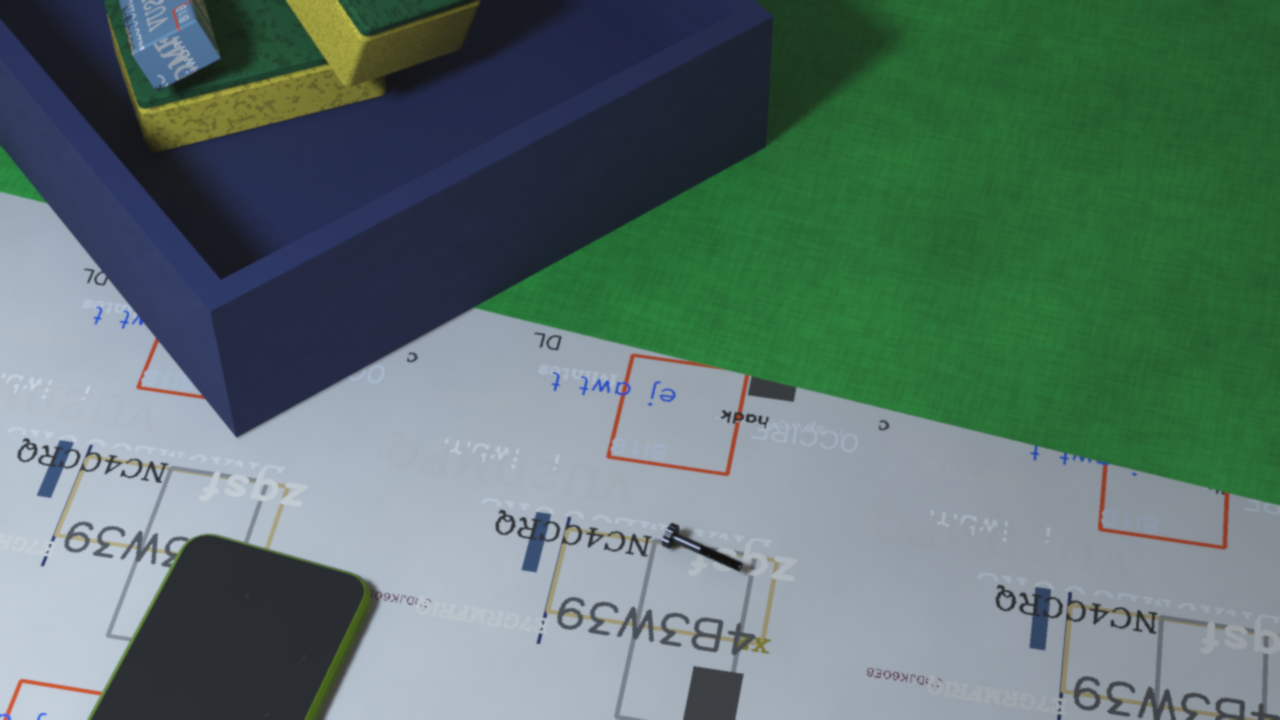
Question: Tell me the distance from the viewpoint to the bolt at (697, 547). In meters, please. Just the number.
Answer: 0.912

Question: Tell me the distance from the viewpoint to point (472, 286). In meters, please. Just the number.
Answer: 0.982

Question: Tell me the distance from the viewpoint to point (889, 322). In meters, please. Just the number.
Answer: 0.987

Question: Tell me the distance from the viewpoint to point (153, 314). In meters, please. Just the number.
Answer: 0.966

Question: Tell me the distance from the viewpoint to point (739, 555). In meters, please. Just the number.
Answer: 0.917

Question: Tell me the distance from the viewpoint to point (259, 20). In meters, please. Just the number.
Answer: 1.046

